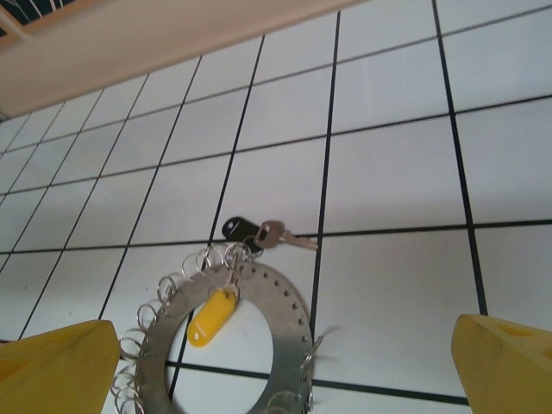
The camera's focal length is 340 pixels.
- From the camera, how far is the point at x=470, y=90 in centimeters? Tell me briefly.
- The point at x=470, y=90 appears at a camera distance of 26.9 cm.
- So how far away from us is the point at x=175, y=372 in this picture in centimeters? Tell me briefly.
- The depth of the point at x=175, y=372 is 24.6 cm.
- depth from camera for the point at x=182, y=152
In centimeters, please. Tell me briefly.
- The point at x=182, y=152 is at a depth of 38.2 cm.
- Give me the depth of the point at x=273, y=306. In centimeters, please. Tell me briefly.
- The point at x=273, y=306 has a depth from the camera of 24.1 cm.
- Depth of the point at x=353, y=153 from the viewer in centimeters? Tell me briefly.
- The camera sees the point at x=353, y=153 at a depth of 28.4 cm.
